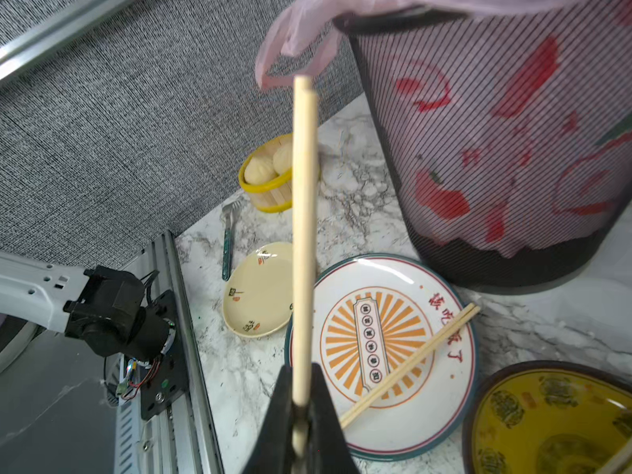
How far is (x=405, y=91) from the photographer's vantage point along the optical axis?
179 millimetres

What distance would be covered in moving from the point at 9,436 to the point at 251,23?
0.850 meters

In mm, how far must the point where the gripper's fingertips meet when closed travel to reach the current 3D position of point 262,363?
276

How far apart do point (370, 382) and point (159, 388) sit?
0.294 m

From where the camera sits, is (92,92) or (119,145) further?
(119,145)

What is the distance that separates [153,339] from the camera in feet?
1.259

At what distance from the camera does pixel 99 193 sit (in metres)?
0.559

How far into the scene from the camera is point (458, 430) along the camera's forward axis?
0.239 m

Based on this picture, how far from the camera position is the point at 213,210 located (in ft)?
2.092

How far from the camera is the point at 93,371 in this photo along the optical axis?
1.454ft

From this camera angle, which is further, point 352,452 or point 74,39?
point 74,39

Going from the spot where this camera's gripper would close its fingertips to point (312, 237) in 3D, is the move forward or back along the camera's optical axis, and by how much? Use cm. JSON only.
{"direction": "back", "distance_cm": 2.6}

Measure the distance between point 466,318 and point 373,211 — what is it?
8.32 inches

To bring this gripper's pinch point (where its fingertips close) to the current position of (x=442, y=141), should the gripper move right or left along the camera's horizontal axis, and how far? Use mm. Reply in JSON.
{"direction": "right", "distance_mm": 93}

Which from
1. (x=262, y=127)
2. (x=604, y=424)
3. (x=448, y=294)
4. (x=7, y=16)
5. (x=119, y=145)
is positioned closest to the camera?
(x=604, y=424)

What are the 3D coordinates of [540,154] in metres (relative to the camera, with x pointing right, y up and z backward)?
(0.139, 0.048, -0.172)

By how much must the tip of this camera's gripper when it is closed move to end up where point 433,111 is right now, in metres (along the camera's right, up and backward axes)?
(0.081, 0.125, -0.080)

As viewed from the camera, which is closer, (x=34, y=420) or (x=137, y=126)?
(x=34, y=420)

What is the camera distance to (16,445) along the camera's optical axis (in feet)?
1.327

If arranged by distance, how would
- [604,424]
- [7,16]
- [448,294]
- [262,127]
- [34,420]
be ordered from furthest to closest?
[262,127], [34,420], [7,16], [448,294], [604,424]

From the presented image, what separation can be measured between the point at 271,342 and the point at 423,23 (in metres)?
0.342

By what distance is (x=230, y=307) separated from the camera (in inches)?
15.99

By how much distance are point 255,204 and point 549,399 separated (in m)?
0.484

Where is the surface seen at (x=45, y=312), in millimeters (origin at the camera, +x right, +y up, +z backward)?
(-313, -82, -290)

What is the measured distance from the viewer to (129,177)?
1.889 feet

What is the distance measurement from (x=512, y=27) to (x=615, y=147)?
0.366 feet

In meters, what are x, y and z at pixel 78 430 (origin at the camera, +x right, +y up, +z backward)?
(-0.353, -0.268, -0.379)
